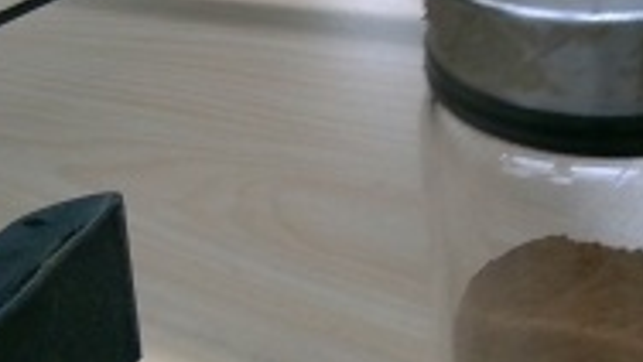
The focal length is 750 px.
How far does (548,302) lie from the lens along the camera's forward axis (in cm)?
11.4

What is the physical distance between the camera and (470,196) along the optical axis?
0.379 feet

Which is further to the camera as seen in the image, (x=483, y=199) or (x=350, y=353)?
(x=350, y=353)

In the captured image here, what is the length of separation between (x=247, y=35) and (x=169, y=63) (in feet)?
0.135

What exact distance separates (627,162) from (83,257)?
0.222 feet

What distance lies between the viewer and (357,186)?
0.253 meters

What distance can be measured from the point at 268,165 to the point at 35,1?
251 mm

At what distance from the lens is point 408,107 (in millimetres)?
293

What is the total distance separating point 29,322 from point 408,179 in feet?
0.635

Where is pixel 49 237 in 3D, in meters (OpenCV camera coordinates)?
(-0.026, 0.005, 0.074)

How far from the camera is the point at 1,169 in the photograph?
0.296 metres

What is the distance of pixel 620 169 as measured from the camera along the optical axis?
0.097 m

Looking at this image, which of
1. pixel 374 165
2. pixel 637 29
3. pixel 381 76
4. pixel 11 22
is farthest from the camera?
pixel 11 22

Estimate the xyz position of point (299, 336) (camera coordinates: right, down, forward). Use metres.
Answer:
(-0.005, 0.041, 0.199)

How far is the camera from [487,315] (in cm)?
12.6

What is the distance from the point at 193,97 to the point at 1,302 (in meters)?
0.267

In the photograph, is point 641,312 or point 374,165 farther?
point 374,165

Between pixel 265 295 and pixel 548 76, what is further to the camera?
pixel 265 295

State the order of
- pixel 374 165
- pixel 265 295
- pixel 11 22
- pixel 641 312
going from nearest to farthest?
pixel 641 312
pixel 265 295
pixel 374 165
pixel 11 22

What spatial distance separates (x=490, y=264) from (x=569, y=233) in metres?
0.017

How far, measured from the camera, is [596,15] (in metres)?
0.087

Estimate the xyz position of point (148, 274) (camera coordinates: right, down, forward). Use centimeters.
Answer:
(-5.1, 2.8, 22.9)

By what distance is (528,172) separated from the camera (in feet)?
0.338
